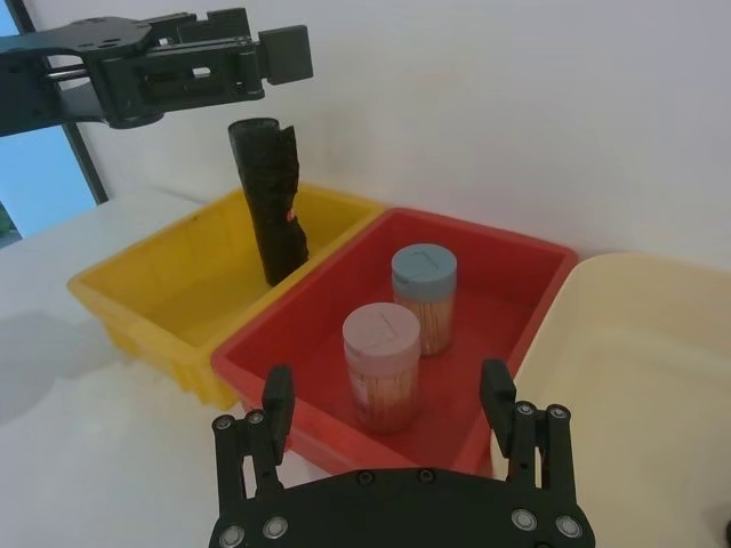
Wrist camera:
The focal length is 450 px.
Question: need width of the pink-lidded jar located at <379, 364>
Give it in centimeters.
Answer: Approximately 4.7cm

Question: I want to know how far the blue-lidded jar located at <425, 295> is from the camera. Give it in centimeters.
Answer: Approximately 34.2cm

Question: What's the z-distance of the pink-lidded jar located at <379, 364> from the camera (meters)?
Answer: Approximately 0.282m

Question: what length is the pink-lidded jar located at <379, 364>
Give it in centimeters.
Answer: Approximately 9.2cm

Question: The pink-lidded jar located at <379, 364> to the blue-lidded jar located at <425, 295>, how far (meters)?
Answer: Approximately 0.081m

